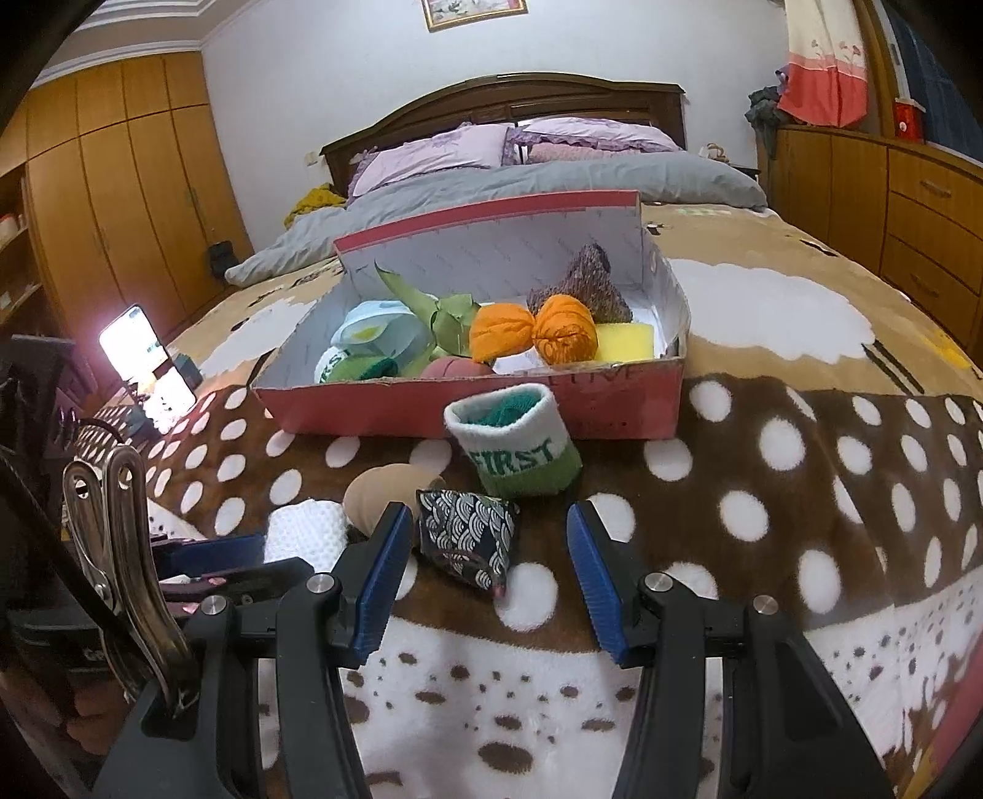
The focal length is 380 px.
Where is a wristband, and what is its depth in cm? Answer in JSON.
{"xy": [513, 449], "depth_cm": 15.7}
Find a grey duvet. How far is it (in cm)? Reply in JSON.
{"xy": [523, 179], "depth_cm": 83.2}
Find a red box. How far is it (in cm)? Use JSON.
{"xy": [359, 407], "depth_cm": 21.3}
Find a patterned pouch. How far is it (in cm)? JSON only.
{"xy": [464, 532], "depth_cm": 14.2}
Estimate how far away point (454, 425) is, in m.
0.166
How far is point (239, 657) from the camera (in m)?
0.056
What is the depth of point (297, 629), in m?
0.059
